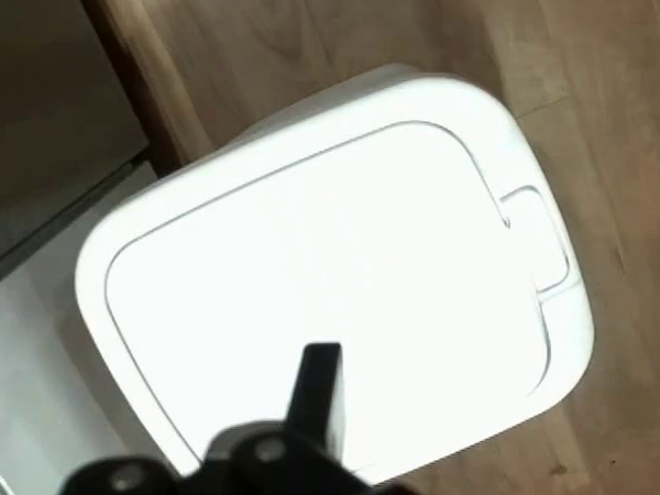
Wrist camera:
camera to the spot at column 88, row 388 distance pls
[A] 70.9cm
[B] 8.8cm
[C] 17.6cm
[D] 35.3cm
-> A
What's the z-distance of the spot at column 532, row 268 from the camera?
[A] 64.7cm
[B] 119.1cm
-> A
Let me know the depth of the spot at column 458, row 223.
[A] 63.1cm
[B] 179.4cm
[C] 106.4cm
-> A
depth check: the spot at column 451, row 316 beyond the spot at column 551, row 31?
[A] No
[B] Yes
-> A
Tell me which of the spot at column 28, row 376 and the spot at column 442, row 474 sits nearer to the lens.
[A] the spot at column 442, row 474
[B] the spot at column 28, row 376
-> B
In three-dimensional space, how far apart are the spot at column 458, row 223 and the spot at column 551, row 31?
[A] 31.6cm
[B] 266.6cm
[C] 130.9cm
[D] 64.3cm
-> D
Kindly provide the distance between the spot at column 451, row 316 and the spot at column 88, row 388.
[A] 31.6cm
[B] 14.4cm
-> A
